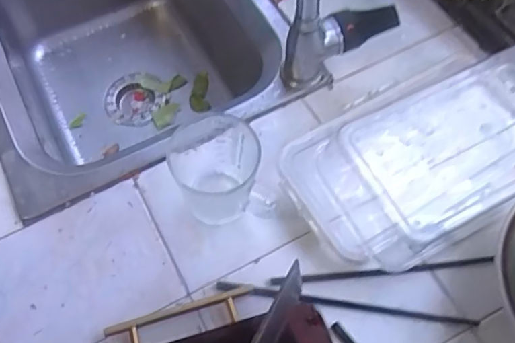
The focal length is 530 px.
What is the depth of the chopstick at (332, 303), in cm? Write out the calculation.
Edges: (216, 284), (479, 323)
Real size ≈ 25.6 cm
Size in pixels = sqrt((479 - 216)^2 + (323 - 284)^2) = 266 px
Distance from the camera = focal length * real size / size in pixels = 530 * 25.6 / 266 = 51.0 cm
